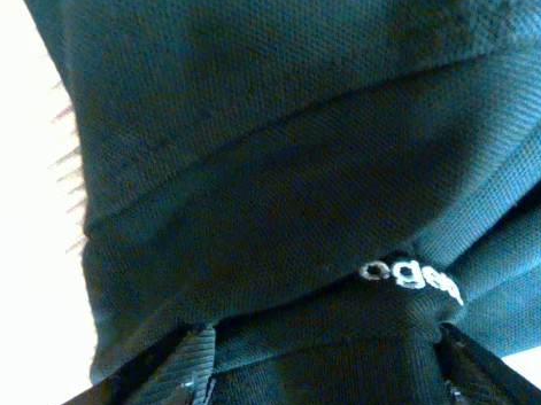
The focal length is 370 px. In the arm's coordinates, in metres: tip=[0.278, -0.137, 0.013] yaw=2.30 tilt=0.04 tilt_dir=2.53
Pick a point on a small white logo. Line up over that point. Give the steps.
Small white logo: pixel (412, 277)
Going straight down, the gripper lands at: (320, 337)
Gap right in the picture ≈ 0.020 m
Gap up in the picture ≈ 0.022 m
Picture right, in the arm's axes = (cos(yaw), sin(yaw)) = (cos(2.30), sin(2.30)) = (-0.666, 0.746)
Picture up, in the arm's axes = (-sin(yaw), cos(yaw)) = (-0.746, -0.666)
Move = gap right * picture right + gap up * picture up = 0.020 * (-0.666, 0.746) + 0.022 * (-0.746, -0.666) = (-0.030, 0.000) m
New position = tip + move = (0.278, -0.137) + (-0.030, 0.000) = (0.248, -0.137) m
Length of the move = sqrt((-0.030)^2 + 0.000^2) = 0.030 m
Lined up before moving (within 0.02 m)? 0.030 >= 0.02, so no
